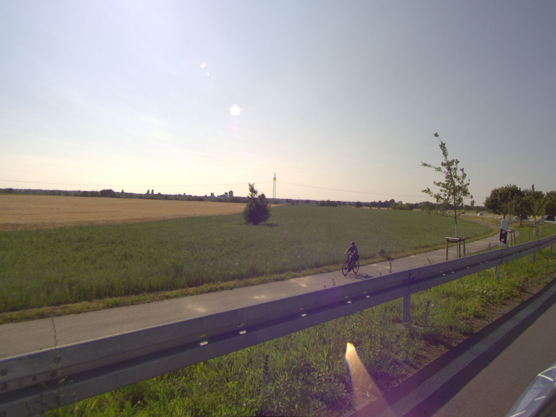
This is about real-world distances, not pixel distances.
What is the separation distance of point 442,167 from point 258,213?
41.3 m

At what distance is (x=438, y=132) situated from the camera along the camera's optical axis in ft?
48.5

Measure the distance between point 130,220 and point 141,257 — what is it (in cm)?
3221

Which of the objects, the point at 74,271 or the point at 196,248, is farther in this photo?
the point at 196,248

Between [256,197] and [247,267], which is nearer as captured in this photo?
[247,267]

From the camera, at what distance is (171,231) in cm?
3472

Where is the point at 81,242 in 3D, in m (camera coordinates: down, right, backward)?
(1.95, -11.86, -20.61)

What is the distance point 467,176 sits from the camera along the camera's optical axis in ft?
50.0

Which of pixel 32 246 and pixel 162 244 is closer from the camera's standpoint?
pixel 32 246

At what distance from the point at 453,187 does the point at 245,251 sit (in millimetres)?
13194

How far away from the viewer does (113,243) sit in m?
23.4

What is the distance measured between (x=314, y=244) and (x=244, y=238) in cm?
624

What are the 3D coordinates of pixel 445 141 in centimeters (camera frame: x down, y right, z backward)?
(-273, 716, -1484)

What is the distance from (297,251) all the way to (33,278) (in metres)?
14.3

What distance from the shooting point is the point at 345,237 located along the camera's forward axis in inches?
1500

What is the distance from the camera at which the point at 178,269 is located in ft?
50.2

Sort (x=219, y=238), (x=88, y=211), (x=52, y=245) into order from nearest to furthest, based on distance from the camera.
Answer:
(x=52, y=245)
(x=219, y=238)
(x=88, y=211)

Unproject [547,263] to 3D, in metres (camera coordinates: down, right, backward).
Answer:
(1.50, 7.63, -9.90)

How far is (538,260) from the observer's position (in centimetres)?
1001

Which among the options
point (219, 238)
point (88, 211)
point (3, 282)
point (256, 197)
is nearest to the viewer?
point (3, 282)

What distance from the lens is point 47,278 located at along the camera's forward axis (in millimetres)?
11887

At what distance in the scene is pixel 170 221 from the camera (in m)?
49.8

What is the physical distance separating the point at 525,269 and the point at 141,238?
24263 mm
